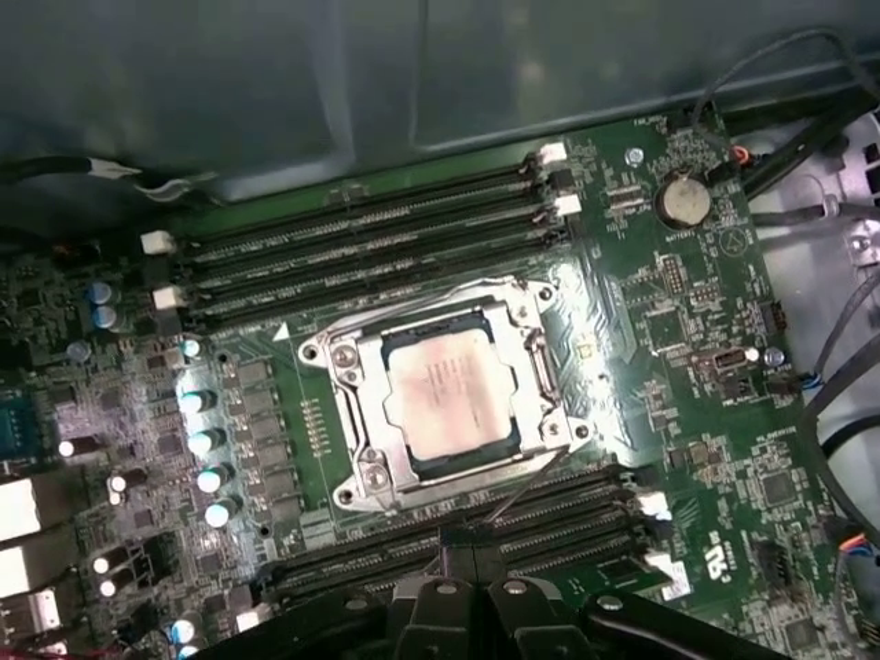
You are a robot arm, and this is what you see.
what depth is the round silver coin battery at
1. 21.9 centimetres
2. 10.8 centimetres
1.
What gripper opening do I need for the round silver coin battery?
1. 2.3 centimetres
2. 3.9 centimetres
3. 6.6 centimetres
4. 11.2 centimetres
1.
